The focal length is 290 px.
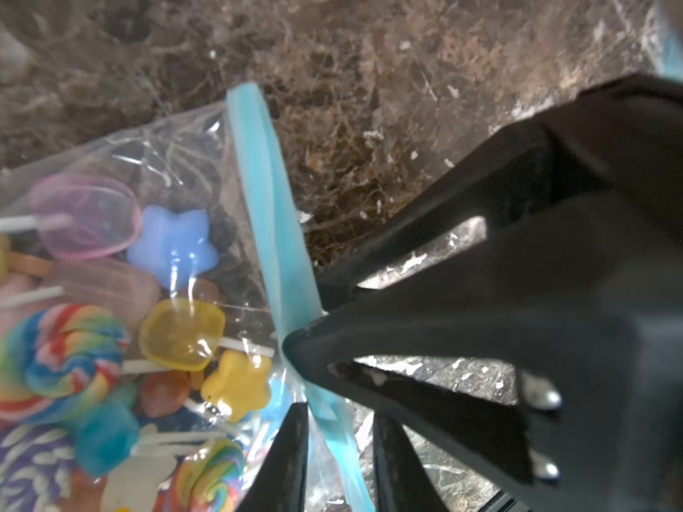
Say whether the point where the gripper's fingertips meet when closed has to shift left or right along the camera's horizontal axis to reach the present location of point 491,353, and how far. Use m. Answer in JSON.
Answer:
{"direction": "right", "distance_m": 0.024}

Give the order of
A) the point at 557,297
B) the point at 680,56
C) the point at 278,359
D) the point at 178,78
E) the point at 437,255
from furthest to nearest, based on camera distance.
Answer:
the point at 680,56 → the point at 437,255 → the point at 278,359 → the point at 178,78 → the point at 557,297

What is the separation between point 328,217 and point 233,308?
0.153 ft

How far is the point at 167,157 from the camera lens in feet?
0.28

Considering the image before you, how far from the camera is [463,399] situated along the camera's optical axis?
0.248ft

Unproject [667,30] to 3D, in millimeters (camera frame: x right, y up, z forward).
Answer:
(181, 118, 161)

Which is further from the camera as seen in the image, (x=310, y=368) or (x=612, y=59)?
(x=612, y=59)

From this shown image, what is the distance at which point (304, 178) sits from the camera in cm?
10.3

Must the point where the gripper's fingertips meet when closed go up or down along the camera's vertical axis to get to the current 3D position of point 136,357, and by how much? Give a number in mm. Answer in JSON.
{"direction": "up", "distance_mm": 24}

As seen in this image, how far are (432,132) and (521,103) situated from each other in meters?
0.05

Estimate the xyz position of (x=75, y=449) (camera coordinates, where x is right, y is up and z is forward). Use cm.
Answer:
(-6.7, -4.6, 7.1)

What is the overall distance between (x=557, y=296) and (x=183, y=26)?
0.11 m

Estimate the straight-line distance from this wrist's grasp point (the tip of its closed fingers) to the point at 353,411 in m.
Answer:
0.04

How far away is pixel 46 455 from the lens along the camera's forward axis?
7.0cm

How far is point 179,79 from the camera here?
0.271ft

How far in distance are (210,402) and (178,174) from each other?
0.07 metres

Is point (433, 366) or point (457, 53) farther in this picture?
point (433, 366)

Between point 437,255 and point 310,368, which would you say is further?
point 437,255

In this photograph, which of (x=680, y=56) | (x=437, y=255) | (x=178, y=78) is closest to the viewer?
(x=178, y=78)

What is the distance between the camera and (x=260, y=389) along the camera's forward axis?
0.333 ft

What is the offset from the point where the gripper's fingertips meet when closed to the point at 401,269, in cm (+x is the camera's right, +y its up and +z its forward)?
(2.7, 4.5, 3.2)

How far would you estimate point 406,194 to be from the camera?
12.0 cm

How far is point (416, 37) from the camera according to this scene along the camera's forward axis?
0.11m

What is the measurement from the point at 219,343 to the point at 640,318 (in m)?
0.10

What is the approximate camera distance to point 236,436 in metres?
0.10

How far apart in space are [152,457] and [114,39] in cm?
10.9

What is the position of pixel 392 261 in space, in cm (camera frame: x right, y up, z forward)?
(1.6, -0.2, 9.0)
